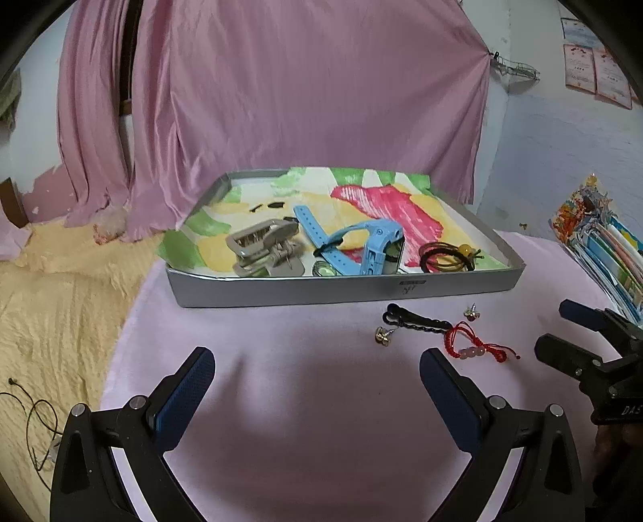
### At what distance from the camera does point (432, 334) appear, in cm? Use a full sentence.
Point (432, 334) has a depth from the camera of 17.1cm.

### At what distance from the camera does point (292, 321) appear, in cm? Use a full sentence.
Point (292, 321) has a depth from the camera of 17.3cm.

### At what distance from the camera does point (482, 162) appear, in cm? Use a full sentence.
Point (482, 162) has a depth from the camera of 103.8cm.

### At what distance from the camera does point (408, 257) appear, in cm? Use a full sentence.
Point (408, 257) has a depth from the camera of 24.3cm.

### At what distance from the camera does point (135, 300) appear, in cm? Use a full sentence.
Point (135, 300) has a depth from the camera of 16.9cm.

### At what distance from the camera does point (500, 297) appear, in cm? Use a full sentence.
Point (500, 297) has a depth from the camera of 21.2cm.

